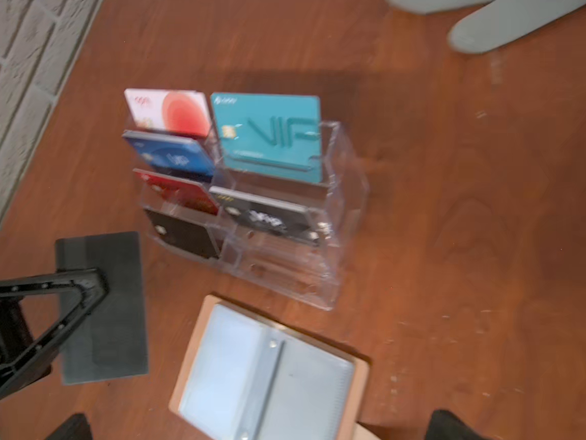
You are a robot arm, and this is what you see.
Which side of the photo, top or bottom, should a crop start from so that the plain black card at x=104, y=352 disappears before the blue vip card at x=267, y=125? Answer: bottom
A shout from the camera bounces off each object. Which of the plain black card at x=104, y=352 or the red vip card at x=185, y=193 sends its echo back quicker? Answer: the plain black card
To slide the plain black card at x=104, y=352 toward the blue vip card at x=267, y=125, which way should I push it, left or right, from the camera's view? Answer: right
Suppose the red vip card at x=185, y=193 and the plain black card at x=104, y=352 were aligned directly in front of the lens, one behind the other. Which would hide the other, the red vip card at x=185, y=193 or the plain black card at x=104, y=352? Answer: the plain black card
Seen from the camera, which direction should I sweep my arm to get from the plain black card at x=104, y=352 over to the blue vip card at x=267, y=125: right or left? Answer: right
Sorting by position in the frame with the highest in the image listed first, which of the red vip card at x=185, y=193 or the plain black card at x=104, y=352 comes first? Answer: the red vip card
